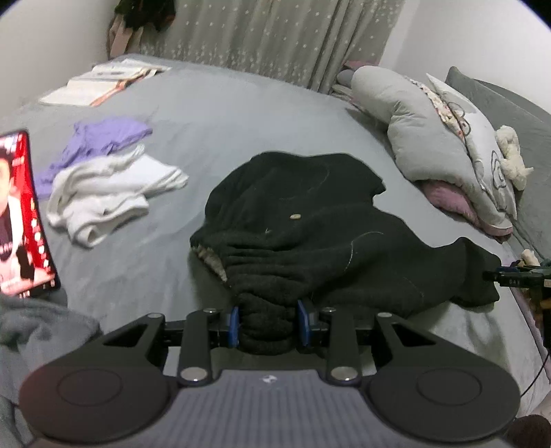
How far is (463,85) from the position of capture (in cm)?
109.8

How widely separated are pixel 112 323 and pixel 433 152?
924 mm

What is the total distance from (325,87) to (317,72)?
0.170 m

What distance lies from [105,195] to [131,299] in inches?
7.15

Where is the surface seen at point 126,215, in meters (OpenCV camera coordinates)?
(-0.202, -0.033, 0.321)

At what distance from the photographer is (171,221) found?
354mm

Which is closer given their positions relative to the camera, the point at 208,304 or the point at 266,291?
the point at 266,291

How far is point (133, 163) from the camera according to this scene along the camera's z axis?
0.405m

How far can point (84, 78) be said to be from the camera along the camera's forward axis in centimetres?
69.6

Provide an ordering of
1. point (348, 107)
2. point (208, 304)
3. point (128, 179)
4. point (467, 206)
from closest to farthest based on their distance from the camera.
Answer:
point (208, 304) → point (128, 179) → point (467, 206) → point (348, 107)

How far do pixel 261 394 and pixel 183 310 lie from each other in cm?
24.0

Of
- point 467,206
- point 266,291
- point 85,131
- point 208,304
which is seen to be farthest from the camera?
point 467,206

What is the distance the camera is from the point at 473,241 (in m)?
0.644

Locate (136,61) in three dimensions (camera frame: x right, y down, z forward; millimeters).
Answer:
(-720, -959, 1001)

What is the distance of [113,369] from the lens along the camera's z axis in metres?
0.054

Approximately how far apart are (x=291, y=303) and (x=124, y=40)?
2.468 meters

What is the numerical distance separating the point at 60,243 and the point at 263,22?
2369mm

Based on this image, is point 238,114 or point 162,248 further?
point 238,114

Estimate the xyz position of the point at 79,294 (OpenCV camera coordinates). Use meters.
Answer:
(-0.227, 0.066, 0.239)

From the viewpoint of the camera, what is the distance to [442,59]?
4.498 feet

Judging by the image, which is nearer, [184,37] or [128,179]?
[128,179]

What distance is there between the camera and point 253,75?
127.0 centimetres

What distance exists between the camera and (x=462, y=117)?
2.325 ft
